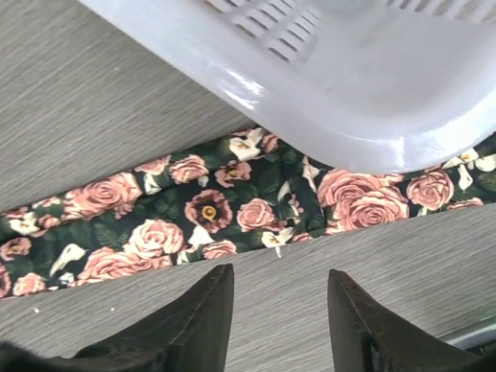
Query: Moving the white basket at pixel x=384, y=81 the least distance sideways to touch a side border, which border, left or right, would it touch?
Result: right
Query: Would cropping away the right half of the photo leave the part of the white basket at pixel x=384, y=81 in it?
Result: no
